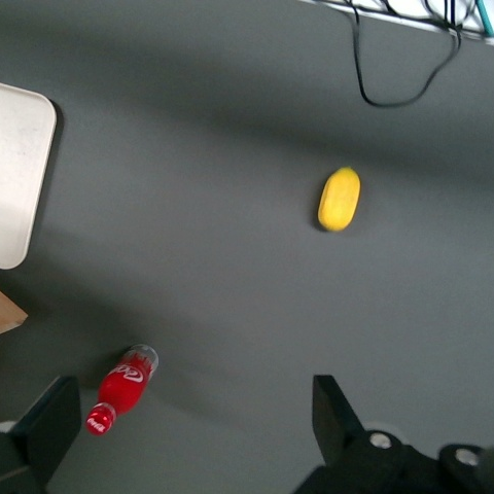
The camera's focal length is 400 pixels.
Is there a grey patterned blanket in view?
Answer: No
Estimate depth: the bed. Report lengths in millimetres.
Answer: No bed in view, so I can't say.
Locate the red bottle and estimate the distance from the camera (millimetres).
Answer: (120, 389), 491 millimetres
Where in the image do you see a yellow lemon, and how far from the camera (in millimetres)?
Answer: (339, 198), 539 millimetres
